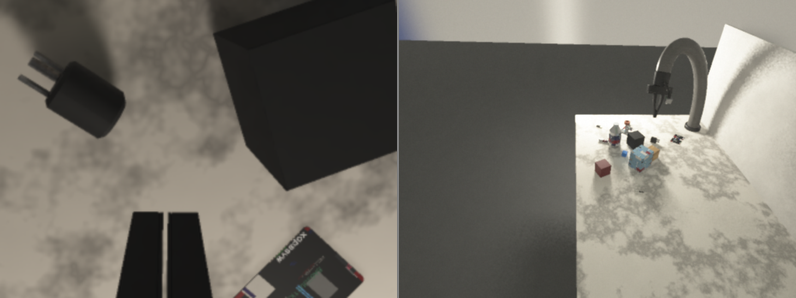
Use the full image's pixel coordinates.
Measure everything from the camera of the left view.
Which of the plug at pixel (78, 95) or the surface at (327, 267) is the shorter distance from the camera?
The plug at pixel (78, 95)
camera to the surface at (302, 157) distance pls
~8.5 inches
Compute the depth of the block at pixel (321, 87) in camera coordinates.
~8.2 inches
In this picture, how far from the camera is the surface at (249, 244)?
~11.7 inches
In this picture, how far from the camera is the surface at (314, 158)?
~8.6 inches
Where along the depth axis is the surface at (230, 16), counting from the camera?
~10.1 inches
